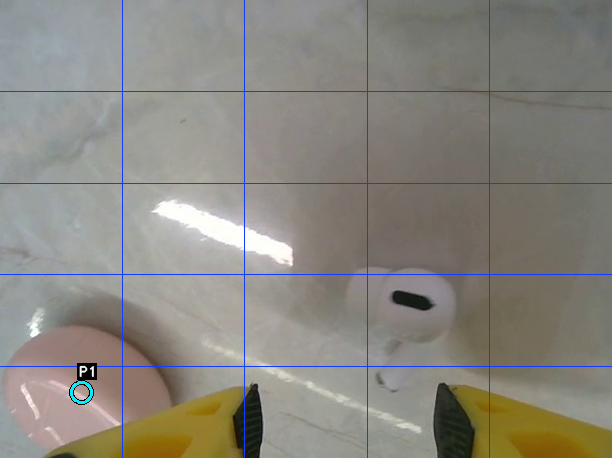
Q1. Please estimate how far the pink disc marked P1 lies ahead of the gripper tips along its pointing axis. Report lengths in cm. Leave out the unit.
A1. 1.8

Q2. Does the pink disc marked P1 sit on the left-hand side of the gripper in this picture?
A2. Yes

